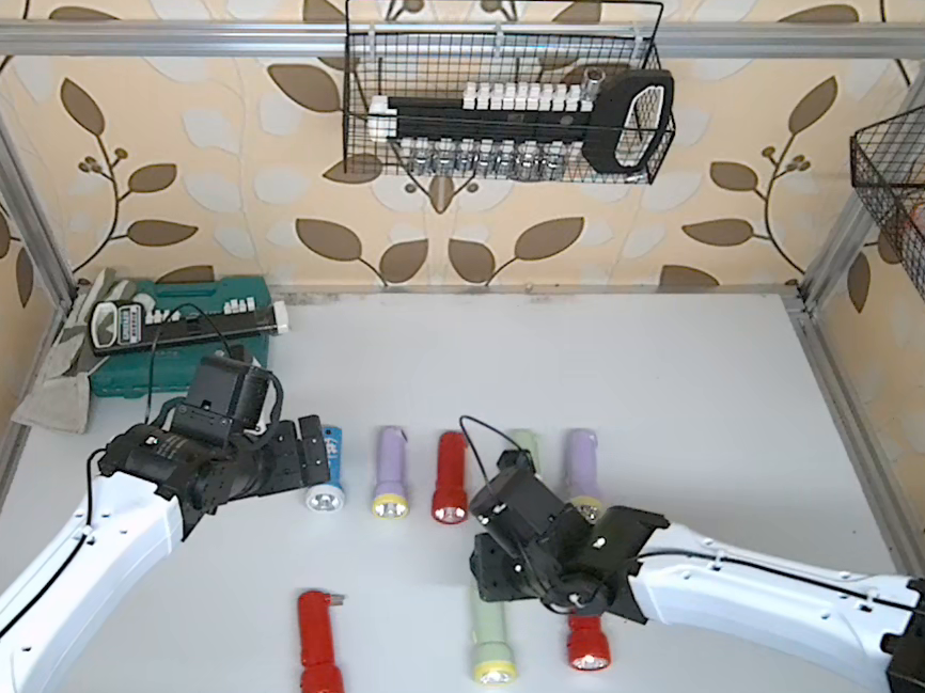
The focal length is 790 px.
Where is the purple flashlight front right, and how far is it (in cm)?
(581, 447), 102.1 cm
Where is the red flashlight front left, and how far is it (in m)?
(323, 682), 0.836 m
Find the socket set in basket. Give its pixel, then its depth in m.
(621, 121), 0.849 m
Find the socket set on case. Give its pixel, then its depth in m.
(110, 327), 1.096 m
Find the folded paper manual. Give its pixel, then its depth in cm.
(61, 402), 109.3 cm
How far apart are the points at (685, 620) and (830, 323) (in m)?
0.862
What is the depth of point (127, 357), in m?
1.077
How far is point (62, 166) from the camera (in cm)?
109.5
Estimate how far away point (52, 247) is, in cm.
119.0
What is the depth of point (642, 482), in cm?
99.1
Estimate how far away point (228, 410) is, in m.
0.628
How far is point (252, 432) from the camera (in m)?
0.747
